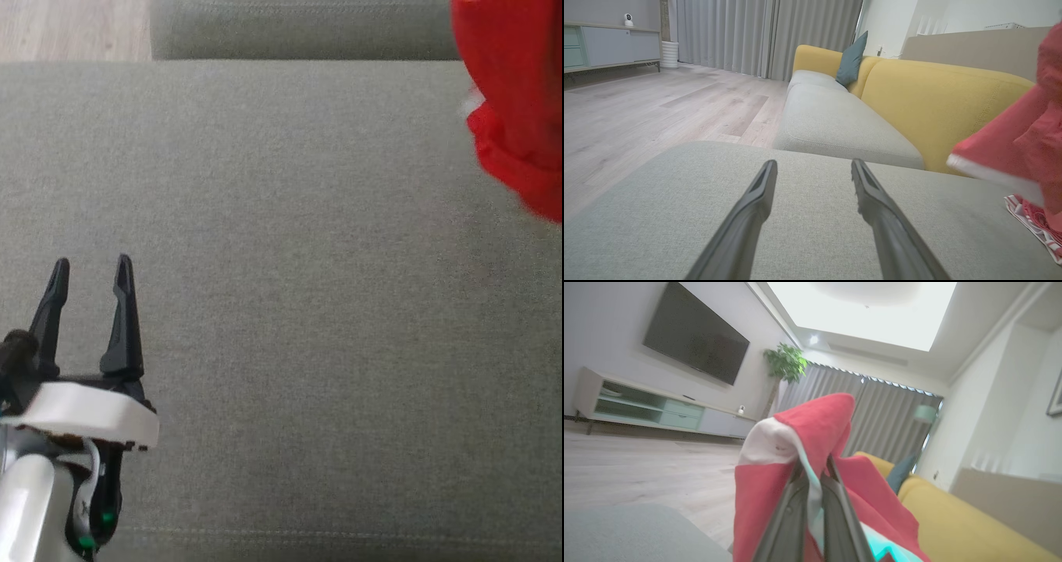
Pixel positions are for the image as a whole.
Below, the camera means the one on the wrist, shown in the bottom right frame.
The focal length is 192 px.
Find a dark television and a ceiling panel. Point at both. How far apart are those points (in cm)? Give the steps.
Dark television: pixel (696, 348), depth ≈ 223.5 cm
Ceiling panel: pixel (867, 309), depth ≈ 230.6 cm
Difference across the image ≈ 210.1 cm
Depth difference = 230.6 − 223.5 = 7.1 cm
Distance = √(difference across the image² + depth difference²) = √(210.1² + 7.1²) = 210.2 cm
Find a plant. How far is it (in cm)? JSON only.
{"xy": [785, 363], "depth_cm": 346.7}
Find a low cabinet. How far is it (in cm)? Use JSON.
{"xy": [642, 410], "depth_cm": 187.1}
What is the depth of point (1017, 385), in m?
1.436
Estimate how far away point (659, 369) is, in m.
2.063
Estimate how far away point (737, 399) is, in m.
3.175
